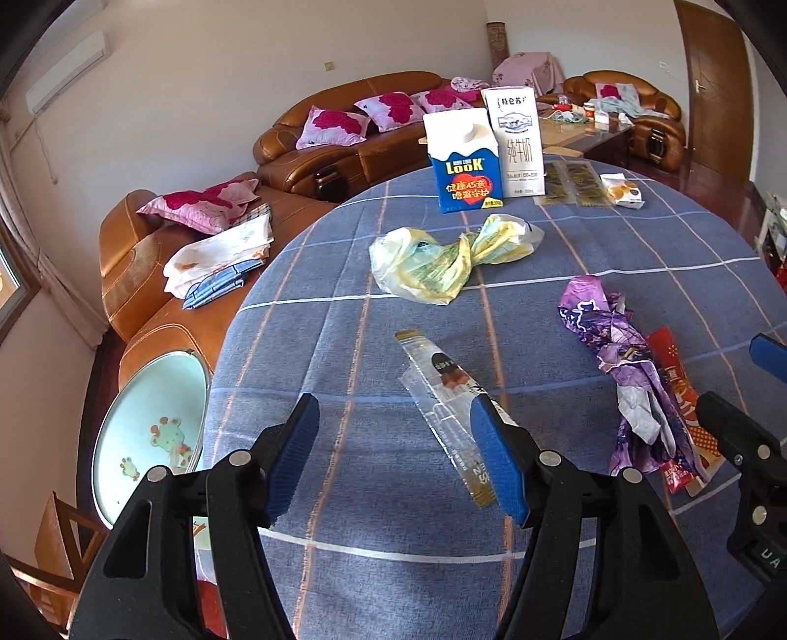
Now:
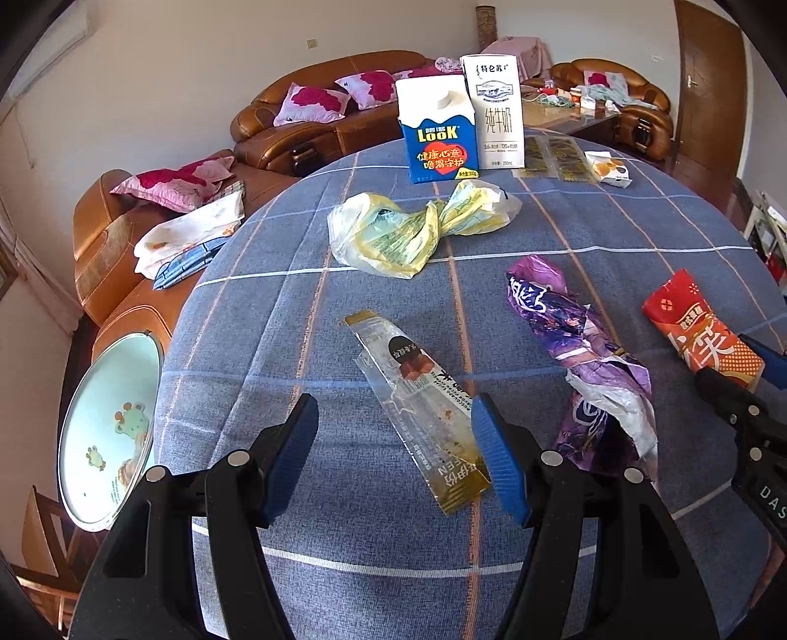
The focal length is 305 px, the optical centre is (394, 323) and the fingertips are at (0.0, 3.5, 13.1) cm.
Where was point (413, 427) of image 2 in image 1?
[451, 434]
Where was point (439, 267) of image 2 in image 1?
[472, 294]
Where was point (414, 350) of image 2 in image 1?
[453, 365]
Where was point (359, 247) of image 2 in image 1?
[400, 277]
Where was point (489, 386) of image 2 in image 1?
[518, 399]
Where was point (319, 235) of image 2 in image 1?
[359, 264]
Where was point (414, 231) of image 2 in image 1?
[449, 262]
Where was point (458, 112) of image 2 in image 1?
[482, 145]
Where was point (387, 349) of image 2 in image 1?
[430, 362]
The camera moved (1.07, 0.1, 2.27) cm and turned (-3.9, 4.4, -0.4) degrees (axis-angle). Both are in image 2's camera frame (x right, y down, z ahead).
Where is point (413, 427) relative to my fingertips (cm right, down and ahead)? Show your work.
Match in image 1: (451, 434)
Lens distortion: too large to triangulate
Depth by eye: about 12.2 cm
Right of the camera = (x - centre x) * depth / focal length = (413 - 394) * 12.2 / 305 = 0.8 cm
Down from the camera = (y - centre y) * depth / focal length = (427 - 323) * 12.2 / 305 = 4.2 cm
Offset = (right, down, depth) - fingertips = (0.8, 4.2, 12.2) - (0.0, 3.5, 13.1) = (0.8, 0.7, -0.9) cm
Between the fingers? yes
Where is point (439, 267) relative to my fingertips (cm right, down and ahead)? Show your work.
Match in image 1: (472, 294)
Lens distortion: small
Without the rotation = (472, 294) rotated by (3.9, -4.4, 0.4) degrees = (448, 274)
Parallax in x = 448 - 439 = 9 px, too small to triangulate
Depth by eye: about 19.8 cm
Right of the camera = (x - centre x) * depth / focal length = (439 - 394) * 19.8 / 305 = 2.9 cm
Down from the camera = (y - centre y) * depth / focal length = (267 - 323) * 19.8 / 305 = -3.6 cm
Offset = (right, down, depth) - fingertips = (2.9, -3.6, 19.8) - (0.0, 3.5, 13.1) = (2.9, -7.1, 6.7) cm
Between the fingers? no
